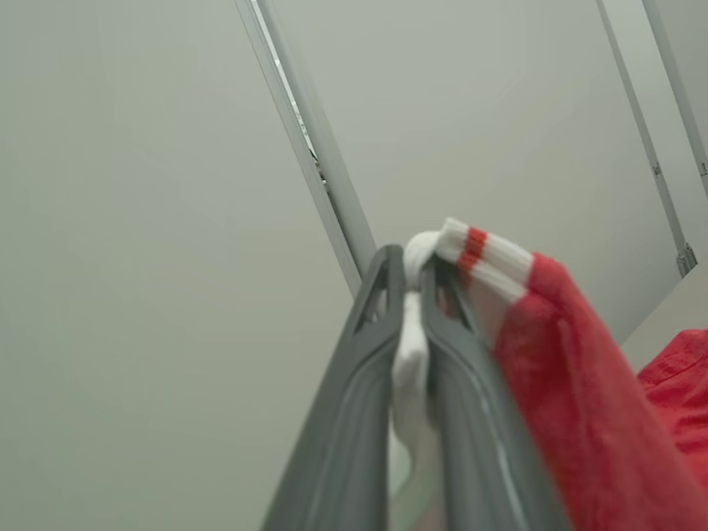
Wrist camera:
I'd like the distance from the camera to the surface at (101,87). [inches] 24.3 in
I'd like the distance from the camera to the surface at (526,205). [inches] 38.3 in
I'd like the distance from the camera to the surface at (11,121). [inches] 22.5 in
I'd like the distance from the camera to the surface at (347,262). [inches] 30.7 in
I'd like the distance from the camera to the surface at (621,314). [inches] 44.6 in
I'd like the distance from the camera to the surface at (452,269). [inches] 3.5 in
